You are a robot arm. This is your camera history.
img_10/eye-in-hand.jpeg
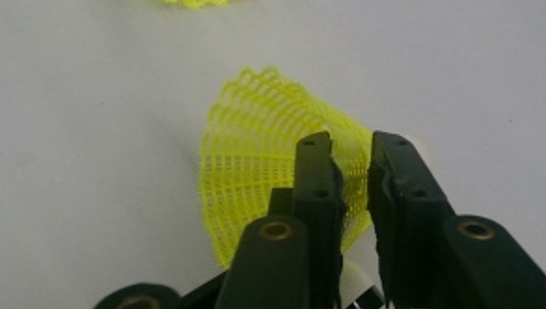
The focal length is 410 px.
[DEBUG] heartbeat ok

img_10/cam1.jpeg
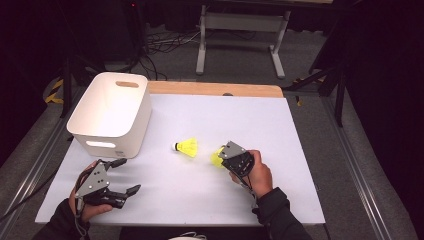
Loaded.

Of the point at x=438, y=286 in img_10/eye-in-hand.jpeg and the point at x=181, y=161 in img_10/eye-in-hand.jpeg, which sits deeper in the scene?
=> The point at x=181, y=161 in img_10/eye-in-hand.jpeg.
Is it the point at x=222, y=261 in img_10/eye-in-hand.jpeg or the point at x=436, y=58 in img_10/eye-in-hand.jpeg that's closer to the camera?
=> The point at x=222, y=261 in img_10/eye-in-hand.jpeg.
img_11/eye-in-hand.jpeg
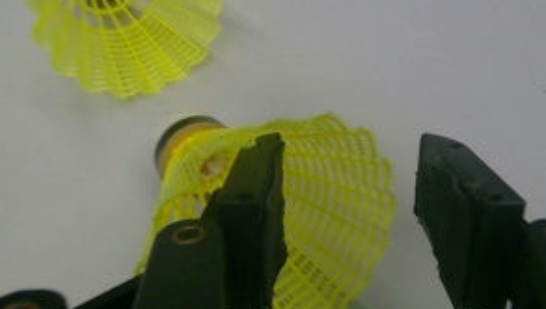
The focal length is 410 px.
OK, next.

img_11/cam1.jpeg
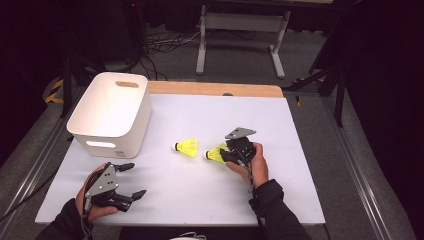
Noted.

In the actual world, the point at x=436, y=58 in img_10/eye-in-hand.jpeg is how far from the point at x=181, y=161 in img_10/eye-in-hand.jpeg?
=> Approx. 0.141 meters.
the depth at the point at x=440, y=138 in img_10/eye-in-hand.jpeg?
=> Approx. 0.181 meters.
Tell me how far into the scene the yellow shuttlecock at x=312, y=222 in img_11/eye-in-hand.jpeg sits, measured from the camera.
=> Approx. 0.136 meters.
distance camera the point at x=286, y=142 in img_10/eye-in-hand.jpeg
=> Approx. 0.135 meters.
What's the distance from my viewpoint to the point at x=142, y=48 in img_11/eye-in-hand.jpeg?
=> Approx. 0.173 meters.
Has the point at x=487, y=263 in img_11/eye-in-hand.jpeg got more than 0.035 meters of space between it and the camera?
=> Yes.
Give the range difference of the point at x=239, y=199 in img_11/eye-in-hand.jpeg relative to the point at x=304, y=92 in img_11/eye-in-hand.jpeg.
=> Approx. -0.095 meters.
